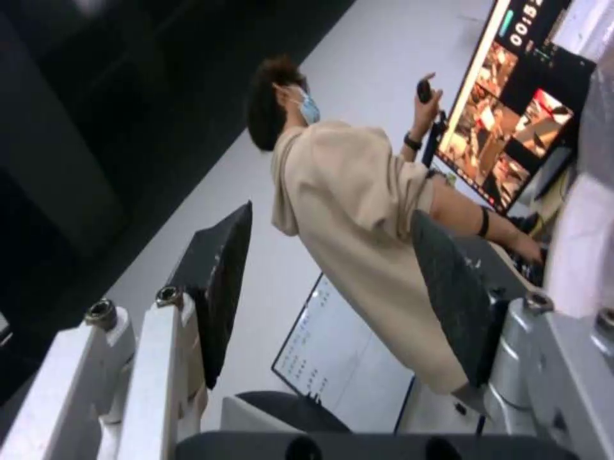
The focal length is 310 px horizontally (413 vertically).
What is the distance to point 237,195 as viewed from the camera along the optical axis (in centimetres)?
317.7

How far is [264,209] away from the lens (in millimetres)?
3057

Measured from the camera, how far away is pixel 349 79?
364.4 centimetres

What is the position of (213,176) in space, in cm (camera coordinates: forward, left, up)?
(333.7, 99.9, 47.1)

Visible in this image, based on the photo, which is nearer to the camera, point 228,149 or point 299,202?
point 299,202

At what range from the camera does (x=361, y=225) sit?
745 millimetres

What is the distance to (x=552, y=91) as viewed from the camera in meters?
1.045

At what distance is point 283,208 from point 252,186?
7.713 ft

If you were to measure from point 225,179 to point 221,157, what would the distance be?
272 mm

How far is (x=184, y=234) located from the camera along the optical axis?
3.067 metres

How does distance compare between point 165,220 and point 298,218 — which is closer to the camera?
point 298,218

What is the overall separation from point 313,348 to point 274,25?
9.228ft

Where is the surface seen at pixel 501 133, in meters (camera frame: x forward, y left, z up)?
(1.276, -0.817, 0.317)

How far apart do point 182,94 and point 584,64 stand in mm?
3140

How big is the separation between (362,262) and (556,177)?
3.661 feet

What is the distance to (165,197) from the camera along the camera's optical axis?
3.212 meters

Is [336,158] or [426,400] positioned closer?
[336,158]

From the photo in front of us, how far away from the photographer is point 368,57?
373.5cm

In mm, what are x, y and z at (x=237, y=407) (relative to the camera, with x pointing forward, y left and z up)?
(1188, 265, -503)

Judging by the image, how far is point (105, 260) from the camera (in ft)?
9.681

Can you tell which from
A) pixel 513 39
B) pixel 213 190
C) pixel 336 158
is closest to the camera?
pixel 336 158

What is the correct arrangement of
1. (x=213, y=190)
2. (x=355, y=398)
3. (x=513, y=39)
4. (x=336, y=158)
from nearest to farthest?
(x=336, y=158) → (x=513, y=39) → (x=355, y=398) → (x=213, y=190)

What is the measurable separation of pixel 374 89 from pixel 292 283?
1974mm
